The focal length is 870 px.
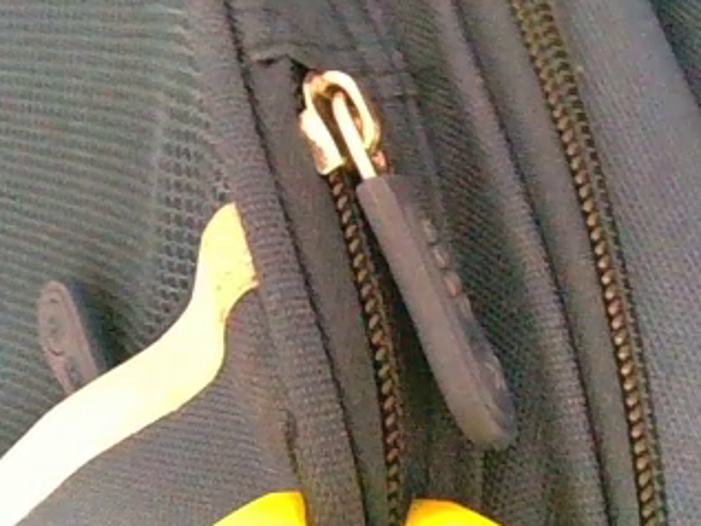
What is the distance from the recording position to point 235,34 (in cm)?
9.8

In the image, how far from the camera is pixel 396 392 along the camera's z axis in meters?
0.094

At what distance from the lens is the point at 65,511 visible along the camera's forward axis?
5.29 inches

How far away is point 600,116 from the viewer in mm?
106

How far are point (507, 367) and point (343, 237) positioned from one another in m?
0.026

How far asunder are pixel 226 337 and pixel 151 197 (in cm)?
2.5

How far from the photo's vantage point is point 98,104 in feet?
0.407

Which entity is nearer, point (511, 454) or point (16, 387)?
point (511, 454)

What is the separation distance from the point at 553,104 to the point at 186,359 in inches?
2.20

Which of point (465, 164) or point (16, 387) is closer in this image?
point (465, 164)

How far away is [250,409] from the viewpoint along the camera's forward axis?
0.344ft

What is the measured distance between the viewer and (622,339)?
102 millimetres

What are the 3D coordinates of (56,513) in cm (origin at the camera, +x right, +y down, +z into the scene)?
(-4.6, 3.9, 13.6)

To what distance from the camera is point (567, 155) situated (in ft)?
0.337

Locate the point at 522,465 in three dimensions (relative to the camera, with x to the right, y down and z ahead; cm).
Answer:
(2.0, 2.4, 10.4)

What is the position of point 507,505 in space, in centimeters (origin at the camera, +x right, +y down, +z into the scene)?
(1.9, 2.9, 10.5)

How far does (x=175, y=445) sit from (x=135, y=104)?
4.6cm

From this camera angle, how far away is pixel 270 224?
0.303 ft

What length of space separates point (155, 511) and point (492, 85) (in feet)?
0.240

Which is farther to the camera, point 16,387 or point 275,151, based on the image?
point 16,387

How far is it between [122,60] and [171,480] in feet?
0.189
